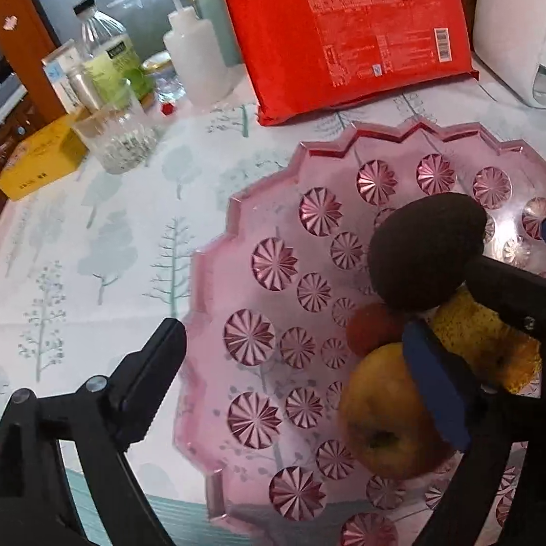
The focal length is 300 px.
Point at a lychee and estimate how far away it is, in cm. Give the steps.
Position in the image: (373, 330)
Edges: (346, 339), (398, 315)
Size in pixels = sqrt((398 - 346)^2 + (339 - 315)^2) = 57 px
Actual size: about 3.1 cm
Distance = focal length * actual size / size in pixels = 300 * 3.1 / 57 = 16.3 cm
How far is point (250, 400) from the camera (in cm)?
12.8
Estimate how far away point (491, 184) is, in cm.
17.2
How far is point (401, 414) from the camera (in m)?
0.098
